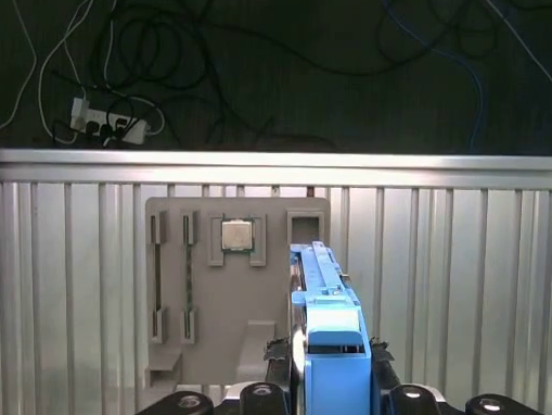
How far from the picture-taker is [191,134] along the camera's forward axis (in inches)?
51.34

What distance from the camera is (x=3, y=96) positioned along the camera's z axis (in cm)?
134.4

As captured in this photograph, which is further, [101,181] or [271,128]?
[271,128]

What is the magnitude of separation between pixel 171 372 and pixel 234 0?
1.110m

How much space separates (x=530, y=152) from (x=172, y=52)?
1.126m

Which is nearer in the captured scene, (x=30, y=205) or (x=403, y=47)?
(x=30, y=205)

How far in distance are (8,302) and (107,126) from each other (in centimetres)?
88.9

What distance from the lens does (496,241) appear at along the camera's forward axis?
482 mm

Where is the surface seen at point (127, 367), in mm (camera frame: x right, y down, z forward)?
(-174, 188, 510)

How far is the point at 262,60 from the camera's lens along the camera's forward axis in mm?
1272

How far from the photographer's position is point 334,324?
13.7 cm

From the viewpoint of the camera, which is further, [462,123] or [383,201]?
[462,123]

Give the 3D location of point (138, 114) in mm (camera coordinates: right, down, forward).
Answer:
(-417, -282, 1311)

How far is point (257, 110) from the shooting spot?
128.6 centimetres

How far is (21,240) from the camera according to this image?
50.1cm

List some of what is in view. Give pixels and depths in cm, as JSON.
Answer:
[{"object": "grey fixture plate", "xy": [205, 305], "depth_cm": 49.3}, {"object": "floor", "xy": [269, 34], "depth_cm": 126.3}, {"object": "disk", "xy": [328, 310], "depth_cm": 14.4}]

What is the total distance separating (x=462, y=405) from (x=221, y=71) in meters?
1.082

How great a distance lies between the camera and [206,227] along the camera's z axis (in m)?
0.482
